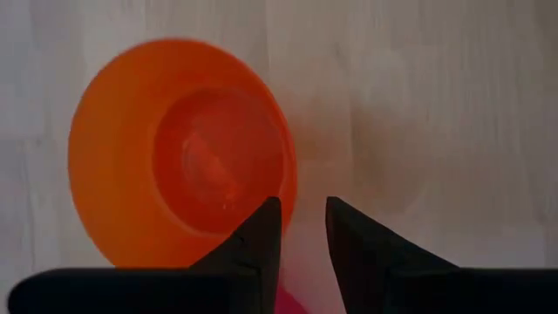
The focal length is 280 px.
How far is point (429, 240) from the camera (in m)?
0.151
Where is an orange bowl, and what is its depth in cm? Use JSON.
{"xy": [182, 201], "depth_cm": 17.8}
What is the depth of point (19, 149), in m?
0.214
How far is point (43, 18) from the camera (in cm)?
19.8
